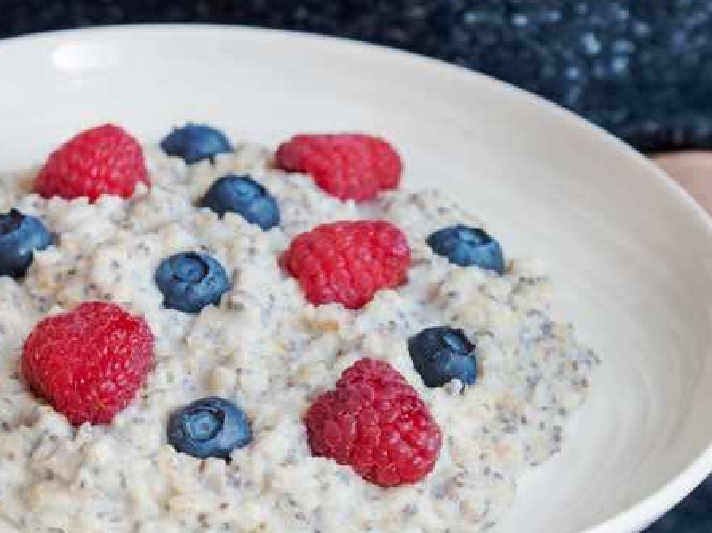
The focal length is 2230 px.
The raspberry seen at (88, 361) is approximately 2.1 cm in width.
